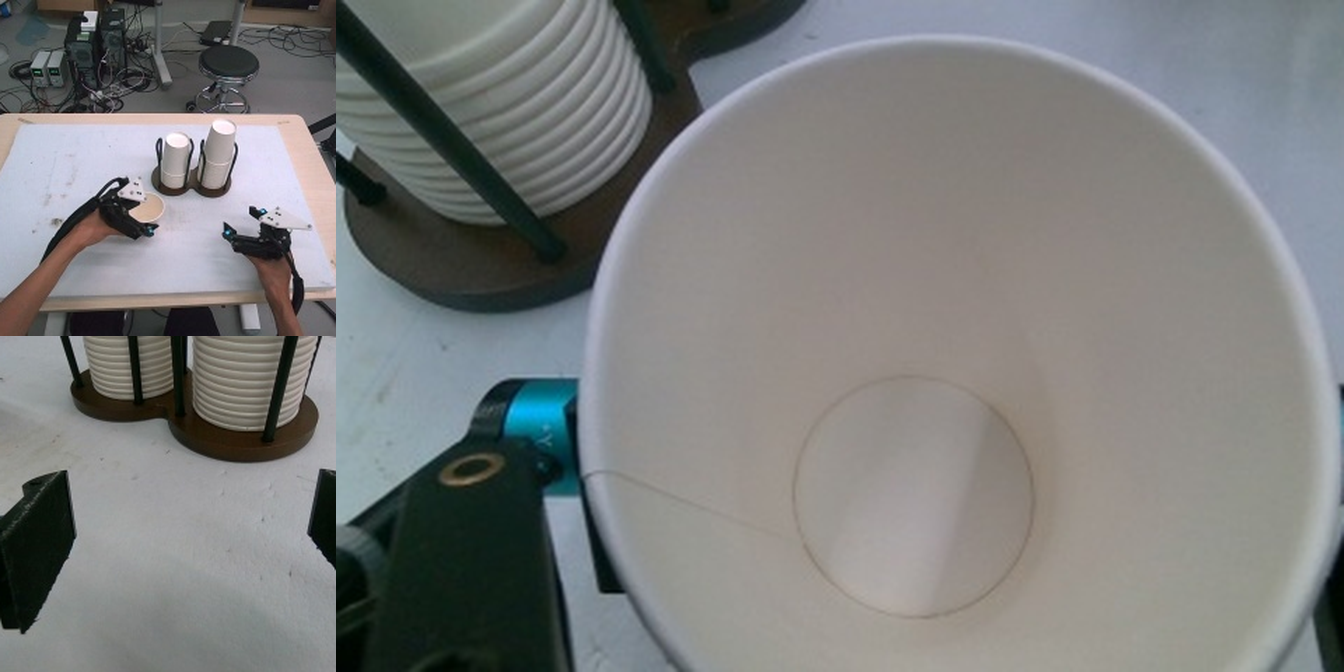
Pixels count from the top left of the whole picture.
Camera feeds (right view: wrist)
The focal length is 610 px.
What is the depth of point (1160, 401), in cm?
7.9
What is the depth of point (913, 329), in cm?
11.0
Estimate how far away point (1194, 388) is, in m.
0.075
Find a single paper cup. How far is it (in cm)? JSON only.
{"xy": [950, 364], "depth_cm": 11.9}
